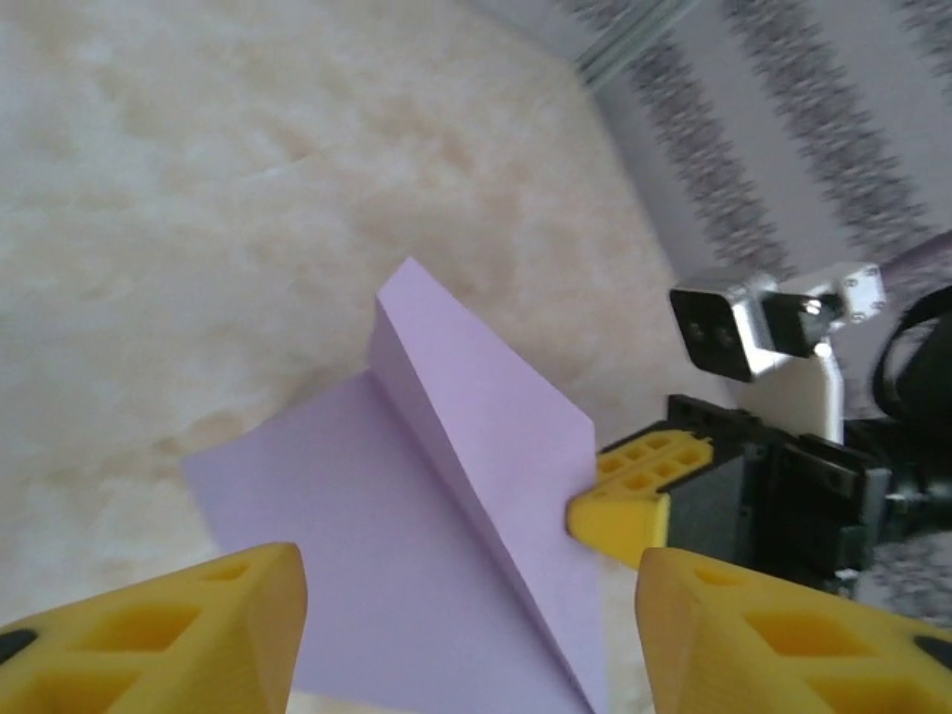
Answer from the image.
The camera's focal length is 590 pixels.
What is the depth gap between the gripper fingertips and the paper located at (372, 551), along the approach direction only in cm? Answer: 13.3
Q: lateral offset of the paper located at (372, 551) from the end effector's fingertips. Answer in cm. Answer: left 4.5
